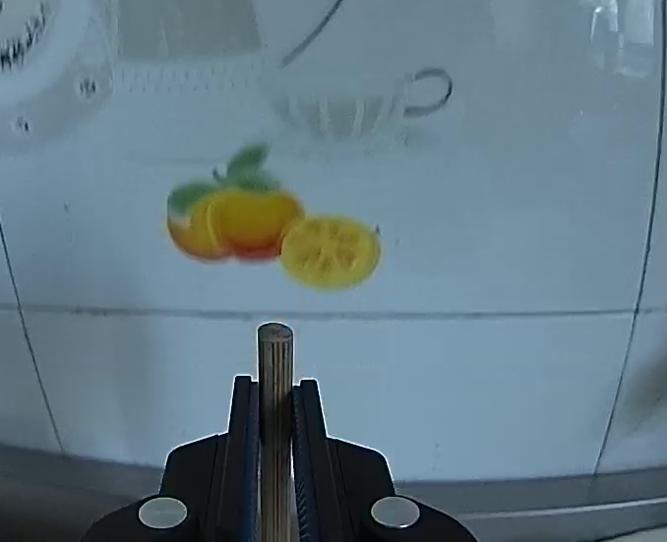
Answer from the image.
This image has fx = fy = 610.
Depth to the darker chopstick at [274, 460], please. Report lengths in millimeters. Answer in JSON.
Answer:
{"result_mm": 114}
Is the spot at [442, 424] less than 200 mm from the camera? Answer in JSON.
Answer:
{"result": false}
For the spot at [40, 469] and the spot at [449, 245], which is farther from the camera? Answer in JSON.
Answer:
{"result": "spot at [40, 469]"}
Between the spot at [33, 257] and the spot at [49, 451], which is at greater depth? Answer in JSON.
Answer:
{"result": "spot at [49, 451]"}
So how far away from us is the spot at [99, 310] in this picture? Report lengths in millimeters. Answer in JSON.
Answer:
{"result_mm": 304}
